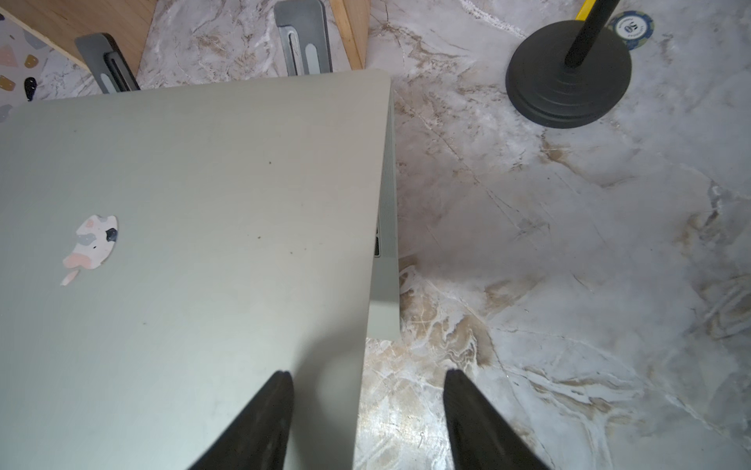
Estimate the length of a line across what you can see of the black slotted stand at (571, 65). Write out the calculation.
Real size ~ 11.1 cm
Endpoints: (551, 24), (598, 118)
Size in pixels = sqrt((598 - 551)**2 + (118 - 24)**2) = 105 px
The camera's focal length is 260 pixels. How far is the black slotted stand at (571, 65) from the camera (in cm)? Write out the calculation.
Distance = focal length * real size / size in pixels = 260 * 11.1 / 105 = 27.5 cm
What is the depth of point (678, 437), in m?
0.210
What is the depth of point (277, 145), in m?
0.144
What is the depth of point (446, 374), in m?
0.094
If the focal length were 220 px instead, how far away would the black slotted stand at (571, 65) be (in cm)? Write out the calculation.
Distance = focal length * real size / size in pixels = 220 * 11.1 / 105 = 23.3 cm
